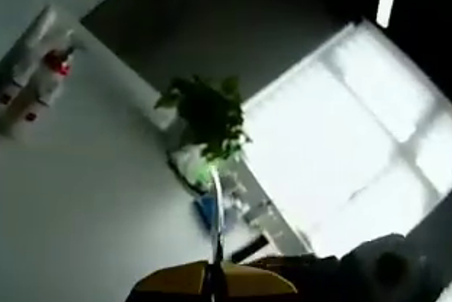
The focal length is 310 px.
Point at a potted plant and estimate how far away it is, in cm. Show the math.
Location: (210, 135)
Opposite edges: (174, 138), (242, 120)
Apparent span = sqrt((242 - 174)^2 + (138 - 120)^2) = 70 px
Physical span ≈ 28.1 cm
Depth = focal length * physical span / apparent span = 310 * 28.1 / 70 = 124.4 cm
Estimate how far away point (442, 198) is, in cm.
198.1
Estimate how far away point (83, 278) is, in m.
0.328
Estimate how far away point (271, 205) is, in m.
1.695
